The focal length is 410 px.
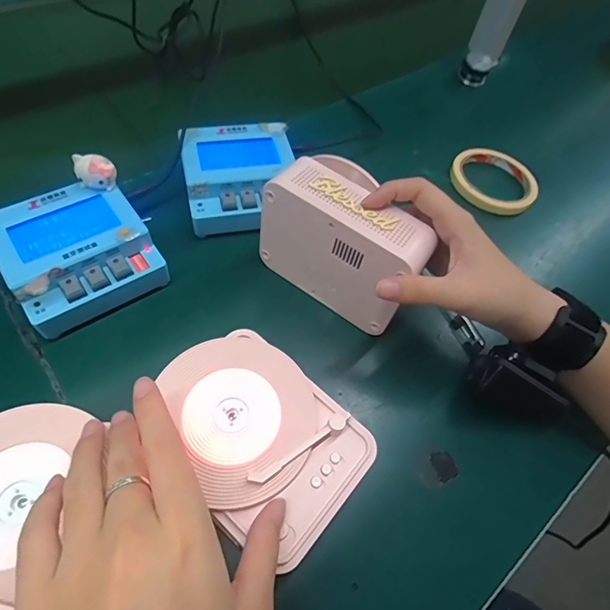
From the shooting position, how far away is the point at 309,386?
266mm

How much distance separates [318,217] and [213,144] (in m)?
0.164

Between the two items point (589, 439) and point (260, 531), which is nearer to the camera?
point (260, 531)

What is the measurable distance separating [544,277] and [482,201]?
0.100m

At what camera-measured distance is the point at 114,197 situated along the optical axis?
327mm

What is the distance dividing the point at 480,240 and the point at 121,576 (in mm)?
264

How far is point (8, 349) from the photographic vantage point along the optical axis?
0.986ft

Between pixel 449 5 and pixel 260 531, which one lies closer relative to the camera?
pixel 260 531

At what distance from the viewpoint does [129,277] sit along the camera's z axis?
313 mm

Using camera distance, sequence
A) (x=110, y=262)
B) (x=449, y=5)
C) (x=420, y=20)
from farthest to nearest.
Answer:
(x=420, y=20) > (x=449, y=5) > (x=110, y=262)

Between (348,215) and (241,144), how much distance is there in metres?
0.168

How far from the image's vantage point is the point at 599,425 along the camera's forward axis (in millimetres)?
309

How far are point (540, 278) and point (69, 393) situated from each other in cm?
42.6

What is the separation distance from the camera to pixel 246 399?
25.4 cm

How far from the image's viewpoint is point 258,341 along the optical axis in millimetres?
278

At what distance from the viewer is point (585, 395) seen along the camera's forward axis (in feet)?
0.989

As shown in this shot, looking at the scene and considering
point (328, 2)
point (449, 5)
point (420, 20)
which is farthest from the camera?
point (328, 2)

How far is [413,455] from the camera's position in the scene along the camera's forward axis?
0.965 ft

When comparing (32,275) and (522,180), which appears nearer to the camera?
(32,275)

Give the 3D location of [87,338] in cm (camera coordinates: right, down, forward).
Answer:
(-16.9, 2.6, 31.7)

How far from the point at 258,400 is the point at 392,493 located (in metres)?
0.116

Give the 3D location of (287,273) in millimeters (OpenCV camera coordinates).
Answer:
(-15, -27, 354)

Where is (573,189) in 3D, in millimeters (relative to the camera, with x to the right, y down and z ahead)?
(316, -135, 480)
